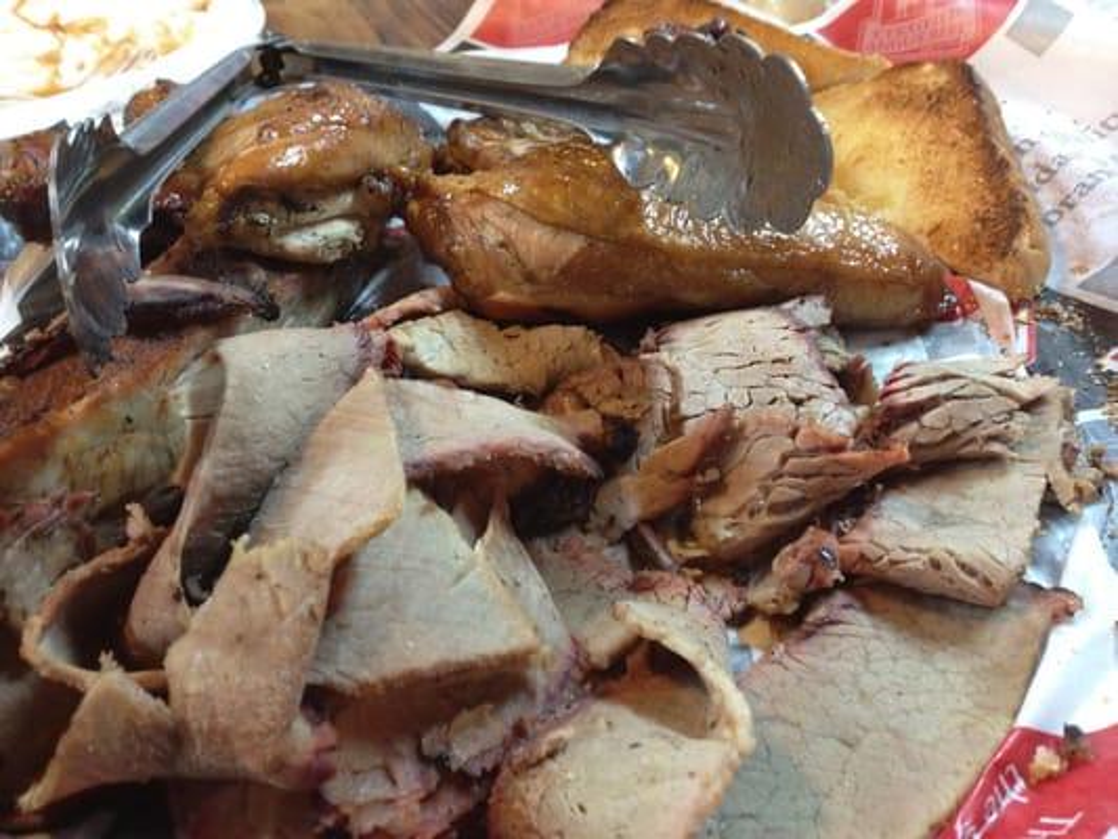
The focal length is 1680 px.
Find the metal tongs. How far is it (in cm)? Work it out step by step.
Location: (630, 108)
Endpoints: (51, 189), (806, 101)
Apparent span = √((806 − 51)² + (189 − 101)²) = 760 px
Physical span ≈ 17.7 cm
Depth = focal length × physical span ÷ apparent span = 1680 × 17.7 ÷ 760 = 39.1 cm
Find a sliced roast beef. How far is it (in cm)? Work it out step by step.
Location: (240, 462)
Endpoints: (135, 655), (311, 332)
Apparent span = √((311 − 135)² + (655 − 332)²) = 368 px
Physical span ≈ 7.8 cm
Depth = focal length × physical span ÷ apparent span = 1680 × 7.8 ÷ 368 = 35.6 cm
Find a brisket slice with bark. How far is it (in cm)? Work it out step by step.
Location: (963, 519)
Endpoints: (848, 573), (1064, 449)
Apparent span = √((1064 − 848)² + (573 − 449)²) = 249 px
Physical span ≈ 5.5 cm
Depth = focal length × physical span ÷ apparent span = 1680 × 5.5 ÷ 249 = 37.1 cm
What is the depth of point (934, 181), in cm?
46.3
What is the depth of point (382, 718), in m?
0.33
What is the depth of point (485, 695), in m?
0.34
